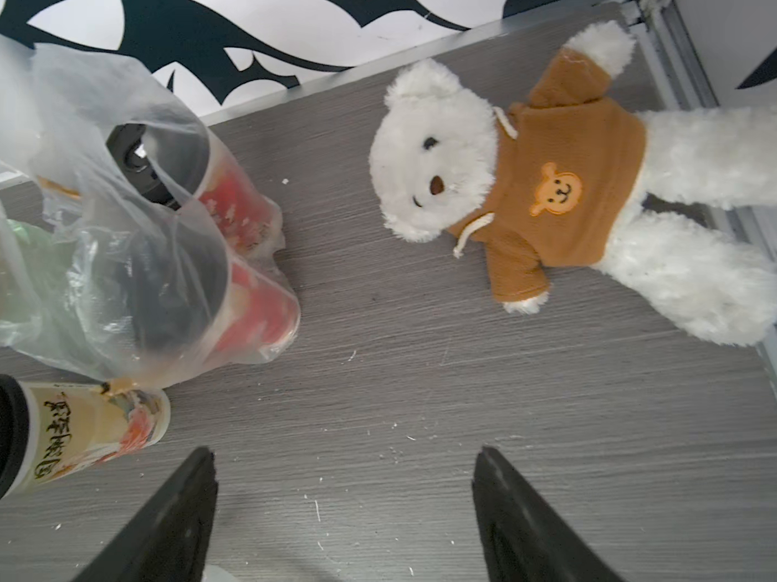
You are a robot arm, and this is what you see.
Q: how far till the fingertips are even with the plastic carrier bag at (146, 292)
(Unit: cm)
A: 9.7 cm in the pointing direction.
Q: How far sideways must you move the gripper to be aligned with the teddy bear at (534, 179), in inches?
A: Should be 5.6 in to the right.
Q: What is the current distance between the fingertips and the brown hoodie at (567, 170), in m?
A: About 0.275 m straight-line.
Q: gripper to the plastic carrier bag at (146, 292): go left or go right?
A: Confirmed: left.
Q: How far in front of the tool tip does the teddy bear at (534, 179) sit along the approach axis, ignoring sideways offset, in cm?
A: 22.4 cm from the fingertips.
